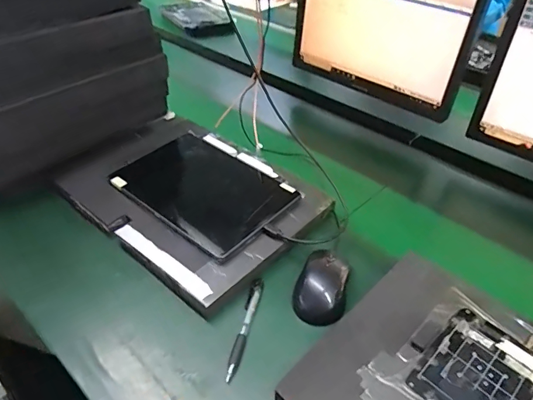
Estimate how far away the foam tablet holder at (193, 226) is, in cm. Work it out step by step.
Edge pixels: (91, 153), (247, 281)
True span across the view ≈ 31.0 cm
Span in pixels = √((247 − 91)² + (281 − 153)²) = 202 px
Focal length ≈ 420 px
Depth = focal length × true span / span in pixels = 420 × 31.0 / 202 = 64.5 cm
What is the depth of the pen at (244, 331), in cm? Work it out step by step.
Edge pixels: (260, 278), (228, 383)
True span across the view ≈ 12.9 cm
Span in pixels = √((260 − 228)² + (383 − 278)²) = 110 px
Depth = focal length × true span / span in pixels = 420 × 12.9 / 110 = 49.3 cm
